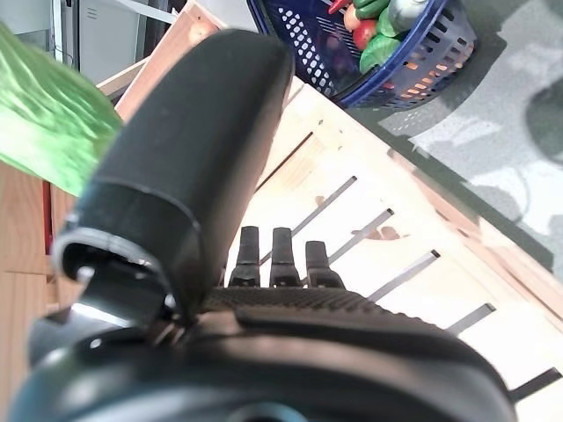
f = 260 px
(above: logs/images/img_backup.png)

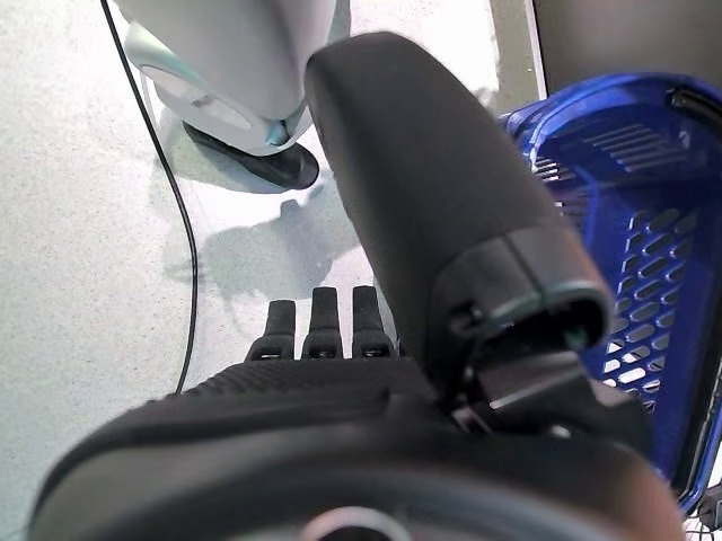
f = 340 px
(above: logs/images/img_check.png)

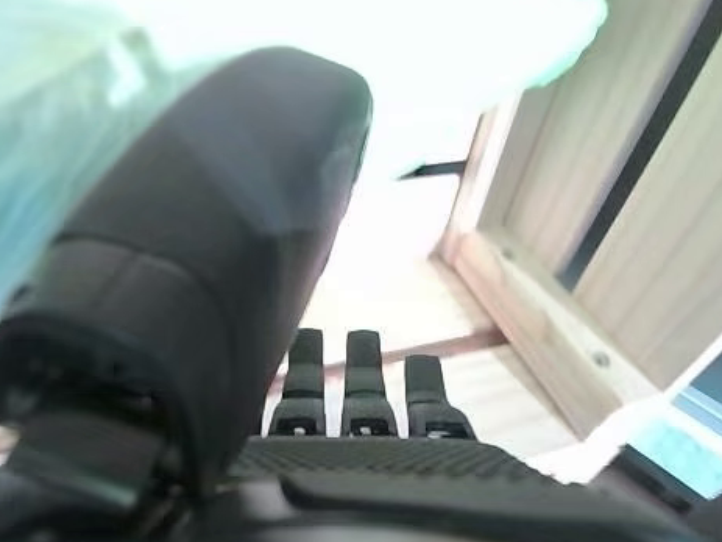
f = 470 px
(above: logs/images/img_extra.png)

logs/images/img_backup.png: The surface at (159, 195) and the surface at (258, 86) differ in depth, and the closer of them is the surface at (159, 195).
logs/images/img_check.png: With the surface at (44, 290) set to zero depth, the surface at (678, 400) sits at -11.0 cm.
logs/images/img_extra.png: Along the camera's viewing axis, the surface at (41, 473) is 4.3 cm out.
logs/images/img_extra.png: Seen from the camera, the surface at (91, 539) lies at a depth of 4.5 cm.
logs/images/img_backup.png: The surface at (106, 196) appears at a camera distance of 5.1 cm.
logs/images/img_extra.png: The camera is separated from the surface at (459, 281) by 27.9 cm.
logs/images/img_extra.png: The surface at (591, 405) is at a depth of 22.4 cm.
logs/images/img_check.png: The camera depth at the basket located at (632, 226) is 42.7 cm.
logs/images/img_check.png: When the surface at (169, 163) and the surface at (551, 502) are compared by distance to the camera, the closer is the surface at (551, 502).
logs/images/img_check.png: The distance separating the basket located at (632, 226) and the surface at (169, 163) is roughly 62.8 cm.
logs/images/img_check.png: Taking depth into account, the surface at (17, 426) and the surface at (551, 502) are 72.9 cm apart.
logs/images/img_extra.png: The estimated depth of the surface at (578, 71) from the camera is 21.0 cm.
